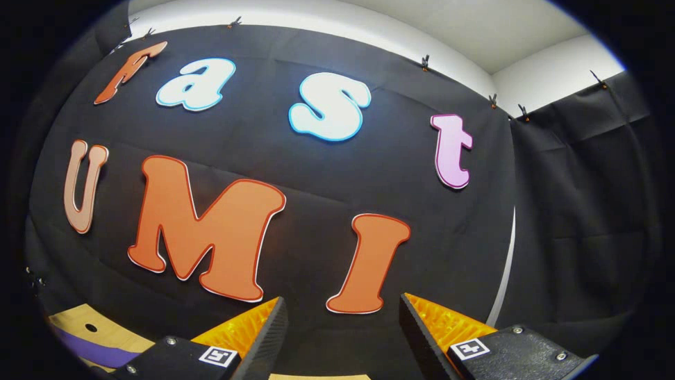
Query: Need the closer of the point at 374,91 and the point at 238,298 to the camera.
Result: the point at 238,298
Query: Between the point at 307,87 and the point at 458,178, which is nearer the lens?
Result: the point at 307,87
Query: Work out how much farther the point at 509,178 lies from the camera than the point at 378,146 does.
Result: about 0.14m
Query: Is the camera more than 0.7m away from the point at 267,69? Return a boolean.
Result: false
